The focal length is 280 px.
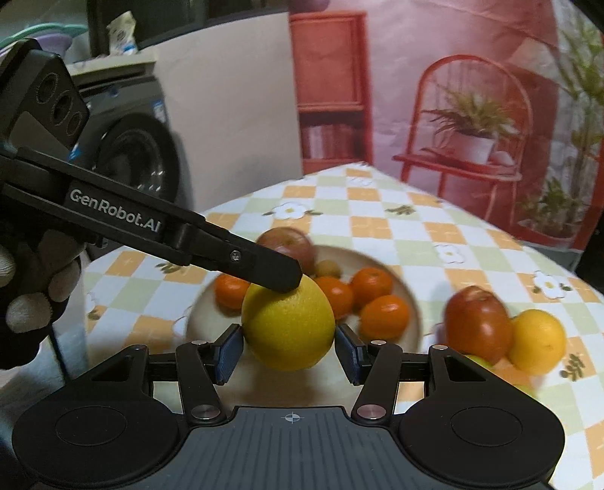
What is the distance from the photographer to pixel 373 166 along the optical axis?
0.770 m

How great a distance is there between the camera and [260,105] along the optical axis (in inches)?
39.41

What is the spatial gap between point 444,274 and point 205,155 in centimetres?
116.7

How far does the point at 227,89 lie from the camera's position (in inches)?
38.45

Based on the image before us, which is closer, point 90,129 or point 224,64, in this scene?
point 90,129

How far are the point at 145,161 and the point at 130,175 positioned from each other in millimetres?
103

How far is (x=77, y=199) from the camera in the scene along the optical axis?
7.0 cm

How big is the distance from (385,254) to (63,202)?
0.316 m

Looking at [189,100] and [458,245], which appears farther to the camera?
[189,100]

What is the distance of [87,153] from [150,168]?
377mm

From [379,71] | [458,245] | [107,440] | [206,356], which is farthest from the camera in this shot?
[379,71]

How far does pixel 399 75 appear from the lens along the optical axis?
0.590 metres

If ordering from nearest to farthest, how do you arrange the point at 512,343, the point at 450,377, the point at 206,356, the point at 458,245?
1. the point at 450,377
2. the point at 206,356
3. the point at 512,343
4. the point at 458,245

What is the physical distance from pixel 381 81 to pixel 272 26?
538 millimetres

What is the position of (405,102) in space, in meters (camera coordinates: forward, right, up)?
(0.637, 0.319, 0.444)

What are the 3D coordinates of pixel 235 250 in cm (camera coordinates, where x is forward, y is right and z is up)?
(11.8, -2.3, 0.6)

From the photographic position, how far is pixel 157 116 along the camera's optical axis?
1.005m

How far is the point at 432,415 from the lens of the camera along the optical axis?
5.0cm

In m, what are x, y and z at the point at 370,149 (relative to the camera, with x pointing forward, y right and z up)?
(0.741, 0.232, 0.330)

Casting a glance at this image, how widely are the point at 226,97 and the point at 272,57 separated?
25.6 cm

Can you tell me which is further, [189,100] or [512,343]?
[189,100]

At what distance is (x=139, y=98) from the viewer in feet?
2.852

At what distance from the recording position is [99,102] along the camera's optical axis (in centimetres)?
68.4
